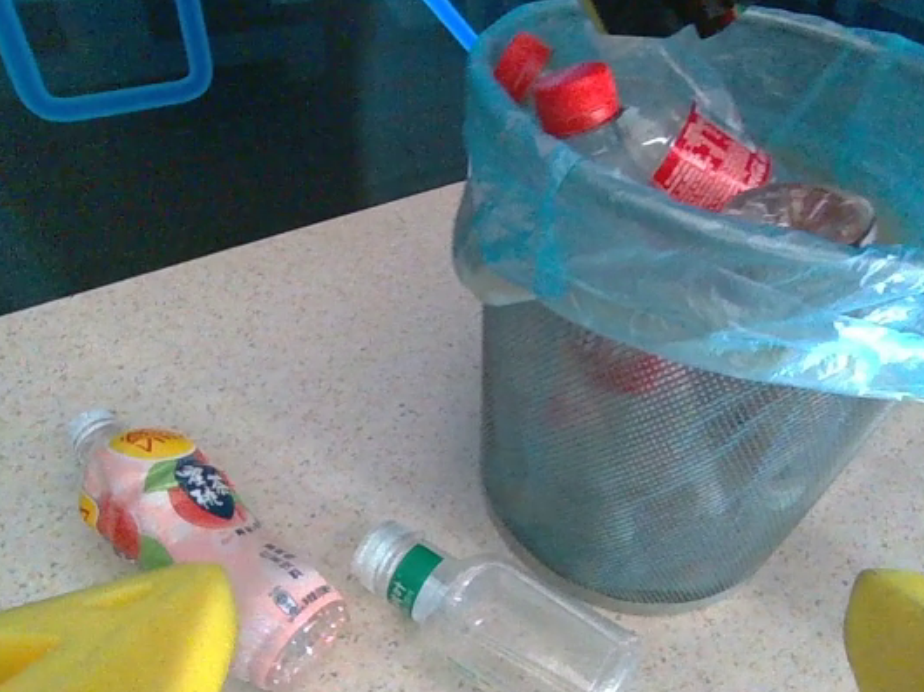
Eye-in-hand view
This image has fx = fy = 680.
Measured at the fingertips, my distance to the green-capped bottle at pixel (494, 626) is 0.274 m.
